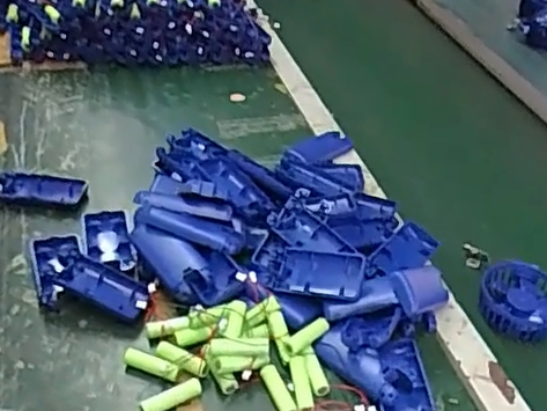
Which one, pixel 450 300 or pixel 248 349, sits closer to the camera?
pixel 248 349

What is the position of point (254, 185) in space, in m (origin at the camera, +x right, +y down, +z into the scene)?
(-0.019, -0.022, 0.769)

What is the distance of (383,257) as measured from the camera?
0.693 meters

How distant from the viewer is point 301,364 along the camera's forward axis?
60.0cm

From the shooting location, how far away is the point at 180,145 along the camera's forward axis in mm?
883

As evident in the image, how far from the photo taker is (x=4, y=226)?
75.7 centimetres

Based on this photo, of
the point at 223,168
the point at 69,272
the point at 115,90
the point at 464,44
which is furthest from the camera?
the point at 464,44

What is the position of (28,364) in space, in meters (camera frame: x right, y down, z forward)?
(-0.206, 0.135, 0.614)

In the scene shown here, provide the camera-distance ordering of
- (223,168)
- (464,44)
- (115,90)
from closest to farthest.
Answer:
(223,168), (115,90), (464,44)

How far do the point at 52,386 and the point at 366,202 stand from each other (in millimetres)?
380

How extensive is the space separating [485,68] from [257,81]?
46.3cm

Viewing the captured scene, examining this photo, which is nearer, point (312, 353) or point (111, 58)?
point (312, 353)

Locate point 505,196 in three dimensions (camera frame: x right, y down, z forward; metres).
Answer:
(0.369, -0.015, 1.057)

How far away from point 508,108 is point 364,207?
52.4 cm

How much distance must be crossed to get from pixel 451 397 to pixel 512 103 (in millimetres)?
718

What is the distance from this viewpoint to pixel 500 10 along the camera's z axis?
4.487 feet

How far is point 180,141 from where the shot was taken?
0.886m

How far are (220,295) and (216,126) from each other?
1.101ft

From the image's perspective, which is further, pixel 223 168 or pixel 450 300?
pixel 223 168

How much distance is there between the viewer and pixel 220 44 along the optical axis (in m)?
1.063

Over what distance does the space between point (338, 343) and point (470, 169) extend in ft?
2.065

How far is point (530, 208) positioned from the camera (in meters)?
1.015

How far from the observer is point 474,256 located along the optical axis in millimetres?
746
